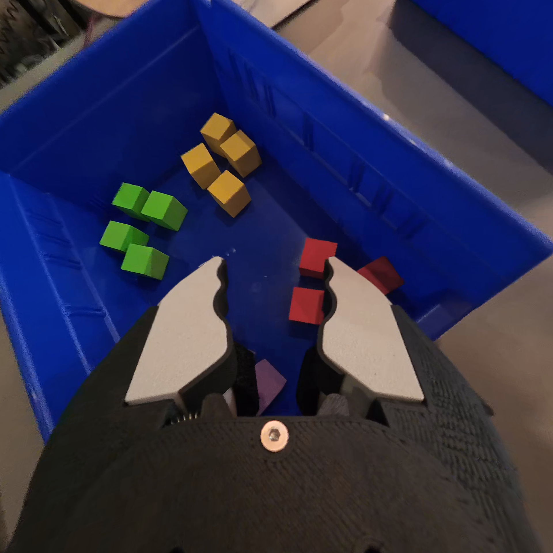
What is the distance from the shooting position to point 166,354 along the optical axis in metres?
0.07

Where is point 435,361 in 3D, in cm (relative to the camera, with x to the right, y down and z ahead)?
(4.7, 2.5, 6.9)

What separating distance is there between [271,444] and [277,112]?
207 mm

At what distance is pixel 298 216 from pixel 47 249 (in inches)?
7.70

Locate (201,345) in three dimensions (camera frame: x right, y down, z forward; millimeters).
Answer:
(-24, 22, 75)

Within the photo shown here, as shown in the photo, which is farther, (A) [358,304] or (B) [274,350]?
(B) [274,350]

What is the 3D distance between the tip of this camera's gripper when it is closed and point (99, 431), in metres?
0.11

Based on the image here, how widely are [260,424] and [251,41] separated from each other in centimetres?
21.1

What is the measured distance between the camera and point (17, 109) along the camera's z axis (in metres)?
0.16

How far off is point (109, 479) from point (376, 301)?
9.1 centimetres

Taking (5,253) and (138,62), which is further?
(138,62)

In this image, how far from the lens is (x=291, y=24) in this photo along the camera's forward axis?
10.94 inches

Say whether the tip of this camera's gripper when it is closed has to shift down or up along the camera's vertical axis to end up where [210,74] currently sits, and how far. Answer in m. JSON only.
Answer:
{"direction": "up", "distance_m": 0.178}

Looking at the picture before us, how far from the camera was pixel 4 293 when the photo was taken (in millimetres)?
126

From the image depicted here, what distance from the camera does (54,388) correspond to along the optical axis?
11.5 cm

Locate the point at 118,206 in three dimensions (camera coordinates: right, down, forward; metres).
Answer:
(-0.152, -0.068, 0.223)

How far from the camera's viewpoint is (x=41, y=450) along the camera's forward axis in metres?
0.21

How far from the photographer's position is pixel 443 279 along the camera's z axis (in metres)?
0.14

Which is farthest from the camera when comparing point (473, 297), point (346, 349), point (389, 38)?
point (389, 38)

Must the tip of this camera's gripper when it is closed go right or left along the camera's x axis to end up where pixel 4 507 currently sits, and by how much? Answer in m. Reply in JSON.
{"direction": "left", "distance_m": 0.237}

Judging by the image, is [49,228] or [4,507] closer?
[49,228]

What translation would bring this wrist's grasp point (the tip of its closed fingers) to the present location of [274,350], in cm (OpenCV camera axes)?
(-0.1, 7.1, 4.9)

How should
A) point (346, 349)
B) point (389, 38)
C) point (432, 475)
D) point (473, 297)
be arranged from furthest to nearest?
point (389, 38), point (473, 297), point (346, 349), point (432, 475)

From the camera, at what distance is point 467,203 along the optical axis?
0.10 meters

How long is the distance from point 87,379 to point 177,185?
23.1 cm

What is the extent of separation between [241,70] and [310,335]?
0.712 ft

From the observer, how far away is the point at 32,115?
6.71 inches
